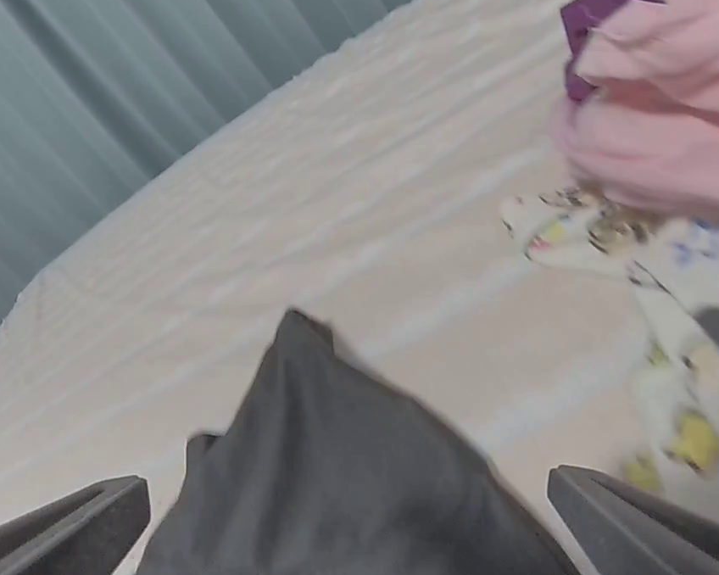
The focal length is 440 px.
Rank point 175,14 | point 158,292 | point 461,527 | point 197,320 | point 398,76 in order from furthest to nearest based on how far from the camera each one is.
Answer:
point 175,14 > point 398,76 > point 158,292 > point 197,320 > point 461,527

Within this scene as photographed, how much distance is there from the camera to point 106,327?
0.484 metres

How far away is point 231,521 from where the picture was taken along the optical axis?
17.8 cm

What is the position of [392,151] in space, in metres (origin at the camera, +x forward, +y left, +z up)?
(0.385, -0.031, 0.122)

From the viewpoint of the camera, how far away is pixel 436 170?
1.064 feet

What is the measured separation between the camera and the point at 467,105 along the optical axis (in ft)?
1.203

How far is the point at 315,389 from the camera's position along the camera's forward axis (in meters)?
0.212

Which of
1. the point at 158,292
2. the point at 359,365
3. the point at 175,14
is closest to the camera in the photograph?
the point at 359,365

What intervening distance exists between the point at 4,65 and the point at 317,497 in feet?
5.132

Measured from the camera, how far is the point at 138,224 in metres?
0.760

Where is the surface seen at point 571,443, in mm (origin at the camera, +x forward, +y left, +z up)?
(150, -78, -58)

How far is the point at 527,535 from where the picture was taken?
13.0cm

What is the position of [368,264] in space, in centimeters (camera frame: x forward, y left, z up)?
(29.0, -0.6, 1.5)

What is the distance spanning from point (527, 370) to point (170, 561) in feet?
0.617

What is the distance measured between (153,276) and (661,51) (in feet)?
1.758

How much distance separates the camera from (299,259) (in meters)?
0.342

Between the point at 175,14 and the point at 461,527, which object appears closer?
the point at 461,527

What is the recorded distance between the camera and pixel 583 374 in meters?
0.164

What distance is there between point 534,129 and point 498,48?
0.198 metres

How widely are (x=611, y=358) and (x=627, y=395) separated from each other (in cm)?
1.7

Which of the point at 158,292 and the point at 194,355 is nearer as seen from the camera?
the point at 194,355

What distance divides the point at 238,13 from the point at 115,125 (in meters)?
0.519

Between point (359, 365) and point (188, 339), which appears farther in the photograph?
point (188, 339)
